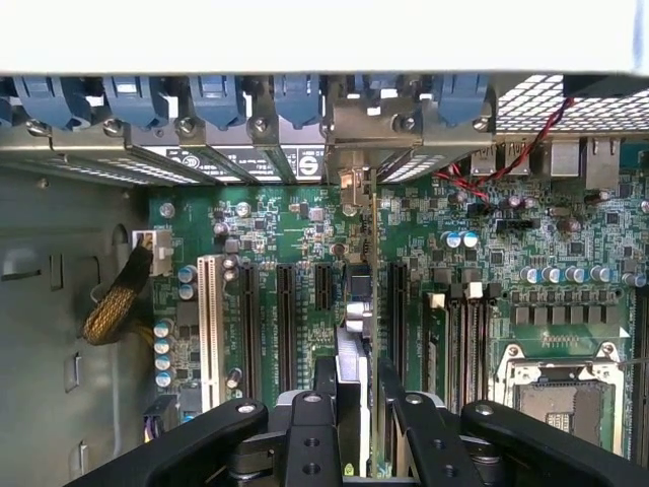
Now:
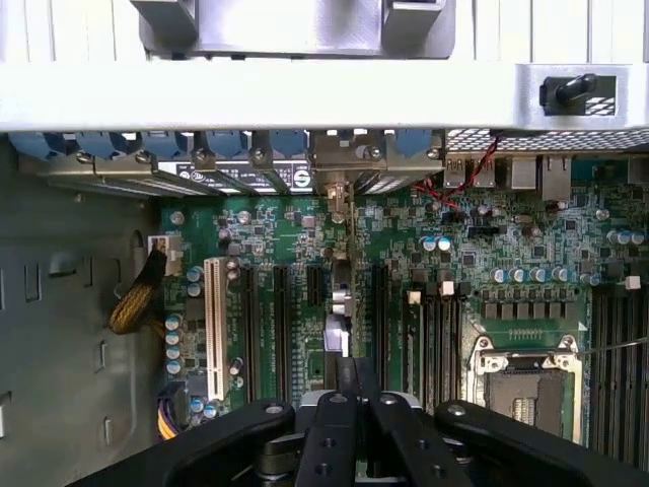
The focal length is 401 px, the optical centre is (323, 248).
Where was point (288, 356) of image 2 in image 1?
[293, 366]
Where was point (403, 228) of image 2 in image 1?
[423, 222]
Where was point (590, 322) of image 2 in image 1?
[633, 327]
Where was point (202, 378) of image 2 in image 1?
[196, 392]
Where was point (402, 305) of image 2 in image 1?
[421, 309]
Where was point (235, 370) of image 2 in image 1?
[233, 383]
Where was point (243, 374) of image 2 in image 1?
[243, 387]
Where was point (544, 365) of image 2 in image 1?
[580, 376]
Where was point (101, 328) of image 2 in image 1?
[75, 338]
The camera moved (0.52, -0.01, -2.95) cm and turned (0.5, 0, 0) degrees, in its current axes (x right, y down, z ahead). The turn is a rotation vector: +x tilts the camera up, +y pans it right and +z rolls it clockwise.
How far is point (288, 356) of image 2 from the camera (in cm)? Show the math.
Same point in image 1: (293, 366)
Lens distortion: small
With the camera's turn undone = (293, 366) rotated by (-0.5, 0, 0) degrees = (293, 370)
Parallax in y = 370 − 356 = 14 px
Pixels from centre = 370 − 248 = 122 px
Depth = (focal length × move down − pixels from centre × move ahead) / parallax = (401 × (-0.01) − 122 × (-2.95)) / 14 = (-4.01 − (-359.9)) / 14 = 355.89 / 14 = 25.4 cm
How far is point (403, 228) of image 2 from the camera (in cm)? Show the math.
Same point in image 1: (423, 222)
Lens distortion: small
With the camera's turn undone = (423, 222) rotated by (-0.5, 0, 0) degrees = (423, 226)
Parallax in x = 423 − 403 = 20 px
Pixels from centre = 423 − 323 = 100 px
Depth = (focal length × move right − pixels from centre × move ahead) / parallax = (401 × 0.52 − 100 × (-2.95)) / 20 = (208.52 − (-295)) / 20 = 503.52 / 20 = 25.2 cm
